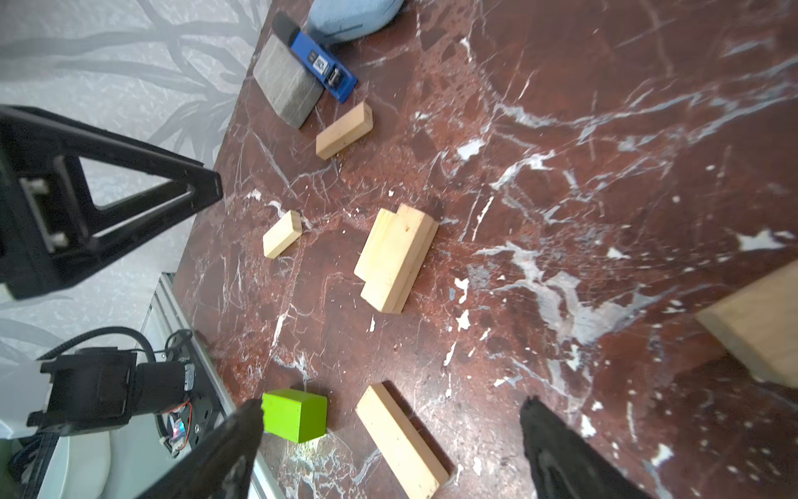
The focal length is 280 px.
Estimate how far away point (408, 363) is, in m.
0.218
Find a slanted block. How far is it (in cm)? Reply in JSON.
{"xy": [295, 411], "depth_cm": 23.9}
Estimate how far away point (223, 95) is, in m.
0.623
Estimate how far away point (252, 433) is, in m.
0.087
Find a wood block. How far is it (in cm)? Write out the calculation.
Location: (419, 472)
Endpoints: (382, 454), (415, 430)
Apparent span = √((415 − 382)² + (454 − 430)²) = 41 px
Actual span ≈ 2.8 cm
Depth = focal length × actual span ÷ apparent span = 280 × 2.8 ÷ 41 = 19.1 cm
